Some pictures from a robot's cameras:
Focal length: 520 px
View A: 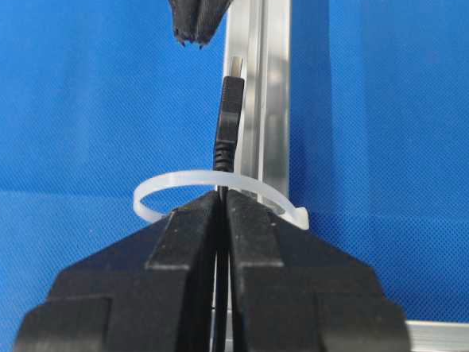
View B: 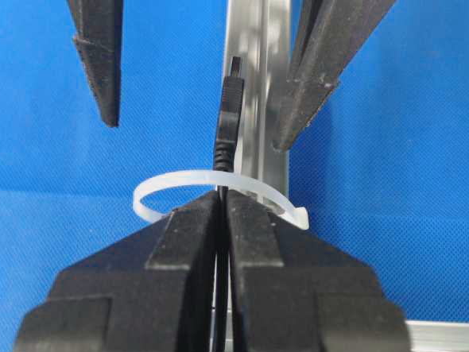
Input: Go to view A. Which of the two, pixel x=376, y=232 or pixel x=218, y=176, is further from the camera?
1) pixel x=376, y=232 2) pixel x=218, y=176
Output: 1)
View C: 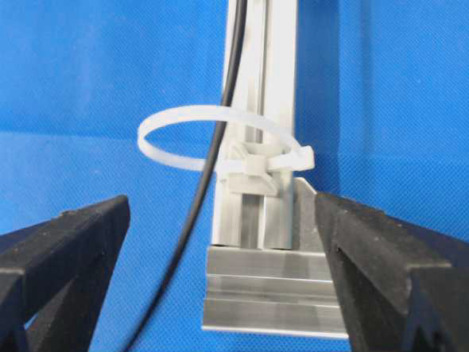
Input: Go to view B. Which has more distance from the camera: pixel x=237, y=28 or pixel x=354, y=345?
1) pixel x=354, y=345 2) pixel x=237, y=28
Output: 2)
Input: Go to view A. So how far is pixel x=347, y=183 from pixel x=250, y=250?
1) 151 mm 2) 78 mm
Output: 1)
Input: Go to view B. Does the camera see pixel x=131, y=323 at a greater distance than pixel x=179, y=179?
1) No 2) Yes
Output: 1)
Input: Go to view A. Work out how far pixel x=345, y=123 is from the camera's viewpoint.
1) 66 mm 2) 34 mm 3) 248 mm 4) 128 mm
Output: 3)
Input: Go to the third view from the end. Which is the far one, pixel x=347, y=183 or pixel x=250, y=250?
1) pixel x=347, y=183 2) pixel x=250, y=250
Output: 1)
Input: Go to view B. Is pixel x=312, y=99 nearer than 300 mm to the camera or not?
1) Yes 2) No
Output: 1)
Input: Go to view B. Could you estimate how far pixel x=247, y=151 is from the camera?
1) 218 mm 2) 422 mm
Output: 1)
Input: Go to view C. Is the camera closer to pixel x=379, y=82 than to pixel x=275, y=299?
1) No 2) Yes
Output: 1)
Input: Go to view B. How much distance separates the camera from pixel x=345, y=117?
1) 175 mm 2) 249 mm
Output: 2)
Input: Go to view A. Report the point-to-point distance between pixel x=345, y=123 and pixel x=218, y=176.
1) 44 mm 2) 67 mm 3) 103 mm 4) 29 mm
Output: 3)
